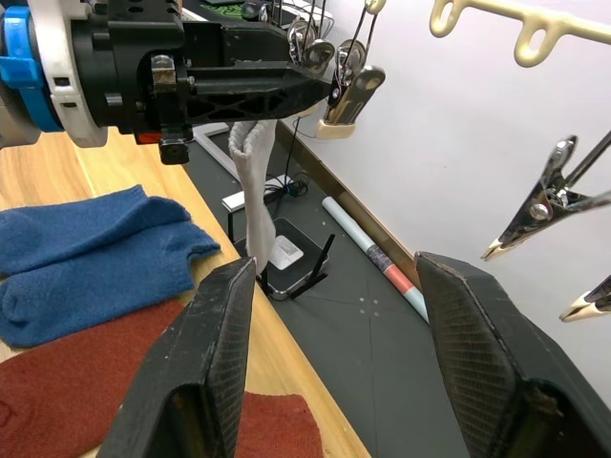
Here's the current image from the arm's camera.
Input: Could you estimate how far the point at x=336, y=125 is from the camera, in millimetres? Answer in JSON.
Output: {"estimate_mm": 199}
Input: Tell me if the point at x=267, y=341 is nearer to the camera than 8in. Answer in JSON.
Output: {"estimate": false}
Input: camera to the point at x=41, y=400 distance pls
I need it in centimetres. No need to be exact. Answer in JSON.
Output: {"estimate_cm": 24}
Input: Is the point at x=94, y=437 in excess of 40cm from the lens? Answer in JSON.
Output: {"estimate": false}
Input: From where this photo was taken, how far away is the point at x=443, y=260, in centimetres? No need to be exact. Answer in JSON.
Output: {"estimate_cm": 10}
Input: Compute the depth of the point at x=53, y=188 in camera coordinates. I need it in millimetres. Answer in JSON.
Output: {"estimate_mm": 386}
